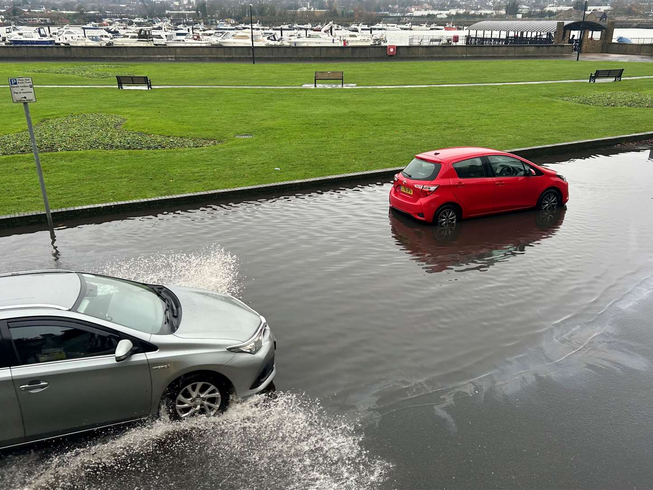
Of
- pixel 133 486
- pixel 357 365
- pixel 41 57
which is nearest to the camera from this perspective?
pixel 133 486

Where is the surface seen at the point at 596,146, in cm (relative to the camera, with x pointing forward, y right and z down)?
(1879, 965, -351)

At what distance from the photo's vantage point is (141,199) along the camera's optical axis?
12870 mm

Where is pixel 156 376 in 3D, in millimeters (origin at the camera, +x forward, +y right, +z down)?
(5480, -1746, 1346)

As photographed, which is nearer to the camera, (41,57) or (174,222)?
(174,222)

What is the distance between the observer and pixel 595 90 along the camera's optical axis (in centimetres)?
3019

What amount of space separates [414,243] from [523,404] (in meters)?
5.13

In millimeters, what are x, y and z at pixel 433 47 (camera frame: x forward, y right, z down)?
(52179, 10587, -19490)

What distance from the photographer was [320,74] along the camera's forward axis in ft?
111

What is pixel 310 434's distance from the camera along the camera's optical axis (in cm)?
569

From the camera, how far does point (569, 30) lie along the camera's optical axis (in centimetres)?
6211

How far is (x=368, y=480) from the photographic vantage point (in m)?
5.08

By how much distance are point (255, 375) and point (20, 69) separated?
145ft

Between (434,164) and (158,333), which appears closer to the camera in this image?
(158,333)

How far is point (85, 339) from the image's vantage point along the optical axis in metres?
5.30

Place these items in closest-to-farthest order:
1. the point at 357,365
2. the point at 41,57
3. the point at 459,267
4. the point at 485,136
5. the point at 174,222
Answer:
1. the point at 357,365
2. the point at 459,267
3. the point at 174,222
4. the point at 485,136
5. the point at 41,57

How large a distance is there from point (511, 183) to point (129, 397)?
9.42m

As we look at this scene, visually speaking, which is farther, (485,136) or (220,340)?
(485,136)

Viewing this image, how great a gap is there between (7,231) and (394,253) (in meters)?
8.31

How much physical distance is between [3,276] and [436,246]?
24.5 ft

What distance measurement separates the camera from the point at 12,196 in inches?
509

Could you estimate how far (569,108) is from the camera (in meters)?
25.0

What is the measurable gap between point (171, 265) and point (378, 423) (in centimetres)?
539
